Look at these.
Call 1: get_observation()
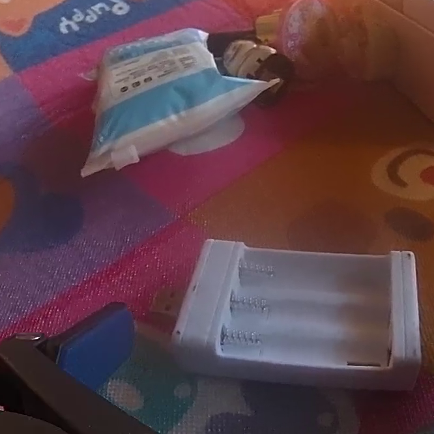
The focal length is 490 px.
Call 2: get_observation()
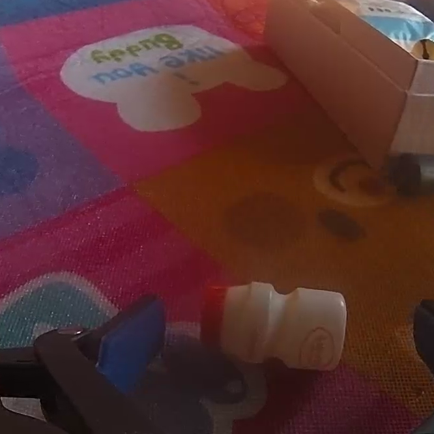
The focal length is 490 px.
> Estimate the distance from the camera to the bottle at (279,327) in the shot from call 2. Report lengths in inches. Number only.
5.5
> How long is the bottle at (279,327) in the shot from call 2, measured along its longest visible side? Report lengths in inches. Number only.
1.7
